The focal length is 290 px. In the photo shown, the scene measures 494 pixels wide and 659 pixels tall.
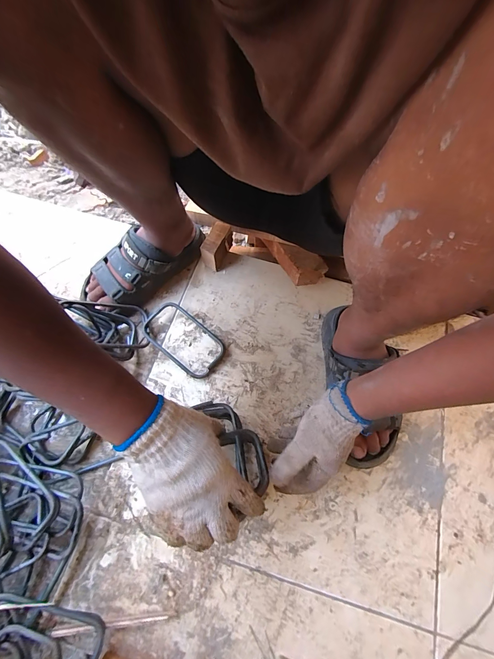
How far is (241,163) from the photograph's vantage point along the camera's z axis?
8.72 inches

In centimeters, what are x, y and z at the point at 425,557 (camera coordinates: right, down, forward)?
(25.6, 32.6, 41.3)

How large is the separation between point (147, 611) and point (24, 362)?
0.38 meters

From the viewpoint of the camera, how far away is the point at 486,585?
0.40 m

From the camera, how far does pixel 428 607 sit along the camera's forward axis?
1.282 ft

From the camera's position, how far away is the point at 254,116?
0.20 m

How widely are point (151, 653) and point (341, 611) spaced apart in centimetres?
24.9

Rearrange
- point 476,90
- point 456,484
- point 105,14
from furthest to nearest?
1. point 456,484
2. point 105,14
3. point 476,90

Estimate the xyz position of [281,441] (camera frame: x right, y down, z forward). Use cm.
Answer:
(5.0, 16.2, 41.8)

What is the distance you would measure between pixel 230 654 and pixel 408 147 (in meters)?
0.56

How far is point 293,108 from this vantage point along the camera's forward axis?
0.552 ft

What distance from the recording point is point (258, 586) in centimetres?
39.3

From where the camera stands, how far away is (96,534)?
409 mm

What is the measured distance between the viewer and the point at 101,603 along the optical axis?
38.0cm

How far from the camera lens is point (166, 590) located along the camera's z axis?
1.267ft

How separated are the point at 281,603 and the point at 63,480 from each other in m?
0.36

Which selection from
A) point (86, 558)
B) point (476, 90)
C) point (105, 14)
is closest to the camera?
point (476, 90)

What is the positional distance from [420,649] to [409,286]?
486 millimetres

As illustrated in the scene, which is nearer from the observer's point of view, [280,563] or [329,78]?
[329,78]

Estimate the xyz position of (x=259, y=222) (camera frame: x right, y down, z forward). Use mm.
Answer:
(20, -168, 455)

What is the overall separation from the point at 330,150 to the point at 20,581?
60.1 centimetres

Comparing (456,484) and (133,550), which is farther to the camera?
(456,484)

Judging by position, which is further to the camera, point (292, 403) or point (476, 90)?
point (292, 403)
